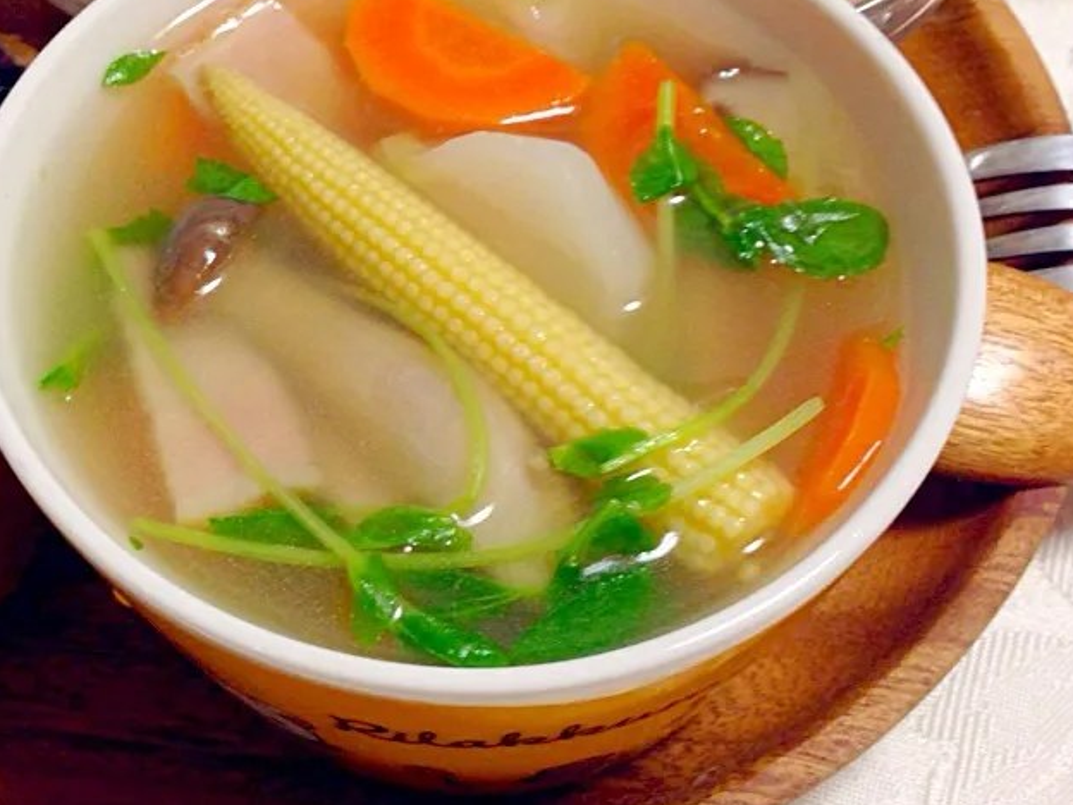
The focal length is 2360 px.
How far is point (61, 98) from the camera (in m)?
0.285
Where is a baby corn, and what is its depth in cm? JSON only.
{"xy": [494, 315], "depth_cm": 27.2}
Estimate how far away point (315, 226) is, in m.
0.287
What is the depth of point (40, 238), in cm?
28.3
